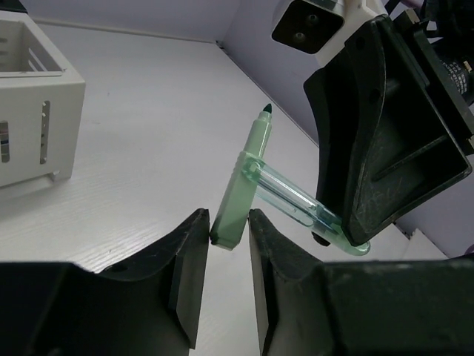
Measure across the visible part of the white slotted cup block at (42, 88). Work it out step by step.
Physical size ≈ 13.6 cm
Endpoints: (42, 32), (42, 175)
Apparent size = 175 - 32 = 143 px
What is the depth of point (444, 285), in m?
0.032
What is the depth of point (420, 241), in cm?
62.6
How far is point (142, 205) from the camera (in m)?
0.355
